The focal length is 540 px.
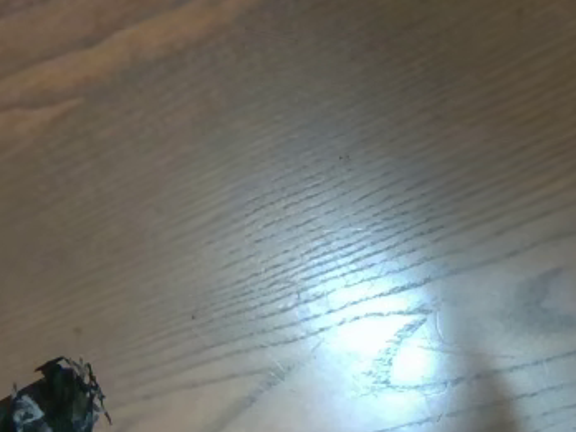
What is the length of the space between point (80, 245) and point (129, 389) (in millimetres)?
97

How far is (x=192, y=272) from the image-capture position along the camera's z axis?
305 millimetres

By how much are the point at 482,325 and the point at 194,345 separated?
6.55 inches

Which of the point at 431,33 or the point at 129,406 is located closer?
the point at 431,33

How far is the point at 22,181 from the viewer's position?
0.301 metres

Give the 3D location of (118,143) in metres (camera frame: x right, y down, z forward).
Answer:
(-0.086, -0.037, 0.285)

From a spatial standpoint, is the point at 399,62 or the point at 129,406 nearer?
the point at 399,62

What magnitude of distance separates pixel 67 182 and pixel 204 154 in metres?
0.077

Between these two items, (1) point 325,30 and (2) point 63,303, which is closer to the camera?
(1) point 325,30

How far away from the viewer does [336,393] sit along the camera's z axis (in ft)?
1.048

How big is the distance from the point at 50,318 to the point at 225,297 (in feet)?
0.351

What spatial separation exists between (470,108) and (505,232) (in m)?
0.068

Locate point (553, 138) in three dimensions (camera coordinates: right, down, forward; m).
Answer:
(0.130, -0.038, 0.249)

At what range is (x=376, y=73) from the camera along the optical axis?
0.830 ft

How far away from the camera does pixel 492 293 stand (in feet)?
0.926

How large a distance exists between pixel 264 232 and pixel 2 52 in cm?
15.5

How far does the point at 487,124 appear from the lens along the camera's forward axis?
25.3cm

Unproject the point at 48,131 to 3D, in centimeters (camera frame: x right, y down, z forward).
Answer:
(-12.1, -4.3, 28.9)

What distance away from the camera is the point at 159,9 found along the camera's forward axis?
0.259 meters

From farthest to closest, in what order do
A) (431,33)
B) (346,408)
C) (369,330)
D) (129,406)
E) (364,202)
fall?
(129,406)
(346,408)
(369,330)
(364,202)
(431,33)

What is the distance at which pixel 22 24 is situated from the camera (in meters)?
0.272

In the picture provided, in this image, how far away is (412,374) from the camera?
30.7 cm

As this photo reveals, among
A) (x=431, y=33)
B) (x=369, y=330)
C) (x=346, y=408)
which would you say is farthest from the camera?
(x=346, y=408)
